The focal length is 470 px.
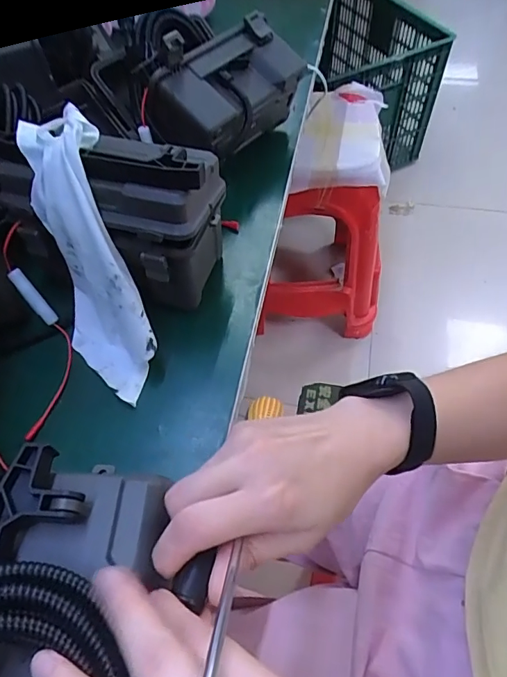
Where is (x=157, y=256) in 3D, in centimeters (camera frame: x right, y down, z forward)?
(-7.8, -6.6, 38.0)

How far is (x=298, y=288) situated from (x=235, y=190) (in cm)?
56.4

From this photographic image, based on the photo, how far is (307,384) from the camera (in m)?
1.179

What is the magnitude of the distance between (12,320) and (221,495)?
289mm

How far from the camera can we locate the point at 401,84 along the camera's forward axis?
133.3 cm

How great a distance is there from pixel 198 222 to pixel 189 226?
0.014 meters

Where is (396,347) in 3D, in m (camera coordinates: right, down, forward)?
(0.482, 0.029, 1.590)

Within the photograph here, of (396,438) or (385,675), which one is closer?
(396,438)

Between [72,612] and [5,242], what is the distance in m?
0.318

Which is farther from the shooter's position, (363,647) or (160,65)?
(160,65)

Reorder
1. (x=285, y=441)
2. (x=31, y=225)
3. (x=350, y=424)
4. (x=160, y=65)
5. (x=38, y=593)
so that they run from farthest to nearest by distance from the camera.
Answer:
1. (x=160, y=65)
2. (x=31, y=225)
3. (x=350, y=424)
4. (x=285, y=441)
5. (x=38, y=593)

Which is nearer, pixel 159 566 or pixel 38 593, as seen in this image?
pixel 38 593

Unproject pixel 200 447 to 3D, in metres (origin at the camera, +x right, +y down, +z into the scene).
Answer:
(-0.043, 0.089, 0.383)

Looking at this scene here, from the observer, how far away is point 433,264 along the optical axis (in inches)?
60.34

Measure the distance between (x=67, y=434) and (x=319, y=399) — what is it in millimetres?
841

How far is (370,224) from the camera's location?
0.947 metres

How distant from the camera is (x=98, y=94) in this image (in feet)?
1.813

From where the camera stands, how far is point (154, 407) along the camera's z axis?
0.400m

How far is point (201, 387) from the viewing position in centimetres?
41.7

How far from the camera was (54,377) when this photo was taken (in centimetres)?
41.5

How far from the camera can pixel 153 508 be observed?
0.817 feet

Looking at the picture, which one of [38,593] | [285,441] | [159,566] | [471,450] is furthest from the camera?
[471,450]

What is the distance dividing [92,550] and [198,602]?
0.061 meters
